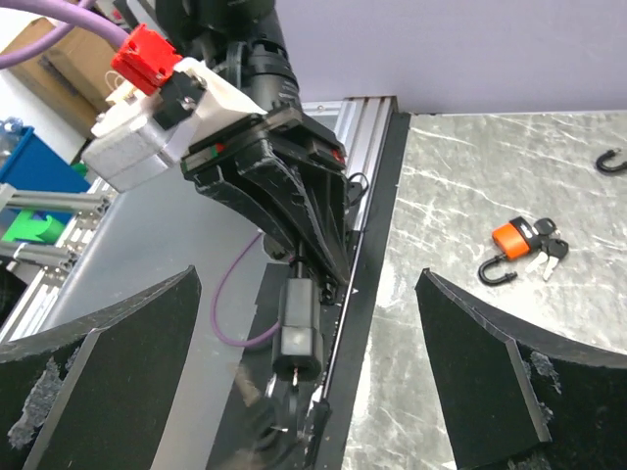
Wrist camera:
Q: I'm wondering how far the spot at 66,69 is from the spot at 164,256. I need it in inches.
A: 72.1
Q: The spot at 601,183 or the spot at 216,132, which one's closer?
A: spot at 216,132
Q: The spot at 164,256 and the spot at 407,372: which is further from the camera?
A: spot at 164,256
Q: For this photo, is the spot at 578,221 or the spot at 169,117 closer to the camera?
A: spot at 169,117
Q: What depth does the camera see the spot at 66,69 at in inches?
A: 74.9
